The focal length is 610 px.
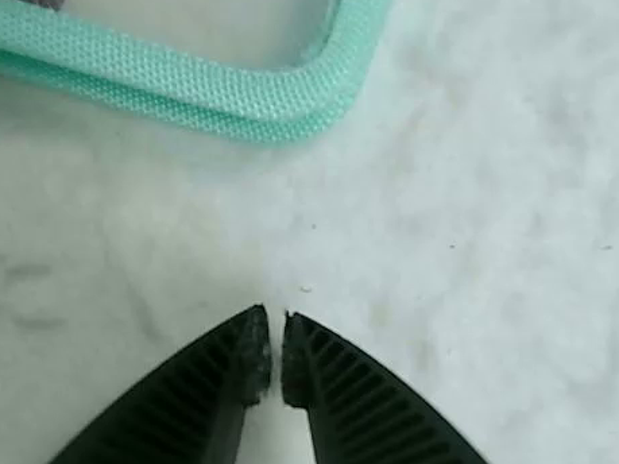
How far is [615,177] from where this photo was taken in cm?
17.0

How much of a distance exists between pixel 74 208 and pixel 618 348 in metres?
0.151

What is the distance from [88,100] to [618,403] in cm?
16.5

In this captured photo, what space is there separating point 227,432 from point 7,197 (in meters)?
0.093

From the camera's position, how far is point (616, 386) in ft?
0.542

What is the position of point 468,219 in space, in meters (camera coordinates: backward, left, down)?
(-0.166, -0.044, -0.003)

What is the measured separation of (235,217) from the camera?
16.2 centimetres

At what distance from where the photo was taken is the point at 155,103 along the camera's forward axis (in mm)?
160

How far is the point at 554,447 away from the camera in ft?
0.531

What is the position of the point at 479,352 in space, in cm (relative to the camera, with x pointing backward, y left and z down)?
(-16.3, -4.6, 3.3)

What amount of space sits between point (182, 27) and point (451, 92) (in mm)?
74

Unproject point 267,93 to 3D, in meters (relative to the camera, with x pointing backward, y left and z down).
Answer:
(-0.156, 0.011, -0.035)

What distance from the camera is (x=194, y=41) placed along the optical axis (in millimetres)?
161

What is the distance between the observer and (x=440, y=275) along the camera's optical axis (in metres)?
0.164

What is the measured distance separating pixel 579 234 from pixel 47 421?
0.148 m

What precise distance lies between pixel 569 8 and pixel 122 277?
0.143m

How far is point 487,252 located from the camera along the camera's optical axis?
16.6cm

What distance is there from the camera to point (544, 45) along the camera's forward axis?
6.80 inches
